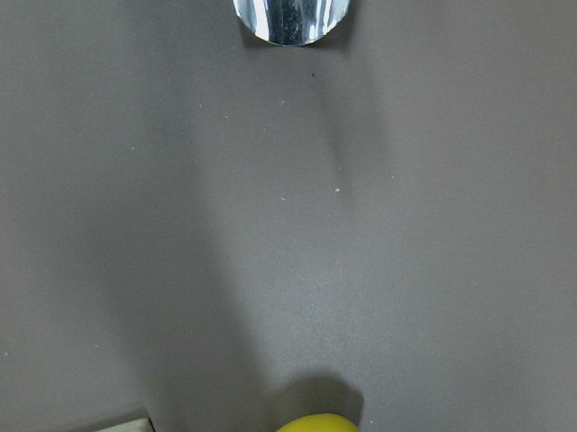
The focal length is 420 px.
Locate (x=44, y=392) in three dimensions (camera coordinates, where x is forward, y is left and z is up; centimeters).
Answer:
(31.3, 18.5, -13.5)

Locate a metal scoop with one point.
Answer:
[290, 19]

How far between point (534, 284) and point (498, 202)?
0.227 feet

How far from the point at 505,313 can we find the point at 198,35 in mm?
296

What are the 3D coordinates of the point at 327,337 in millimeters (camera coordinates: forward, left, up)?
(310, -28, -92)

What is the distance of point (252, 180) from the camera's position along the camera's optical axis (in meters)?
0.293

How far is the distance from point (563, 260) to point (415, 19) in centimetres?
20.3

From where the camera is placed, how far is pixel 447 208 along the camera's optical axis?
0.977ft

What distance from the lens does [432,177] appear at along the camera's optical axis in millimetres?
294

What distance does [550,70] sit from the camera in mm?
285

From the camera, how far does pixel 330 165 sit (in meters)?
0.292

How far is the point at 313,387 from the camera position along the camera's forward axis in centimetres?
31.6

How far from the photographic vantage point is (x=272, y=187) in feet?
0.964

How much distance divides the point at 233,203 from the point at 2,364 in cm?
21.2

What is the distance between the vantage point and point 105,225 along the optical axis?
296 mm

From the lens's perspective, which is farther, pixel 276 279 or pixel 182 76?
pixel 276 279
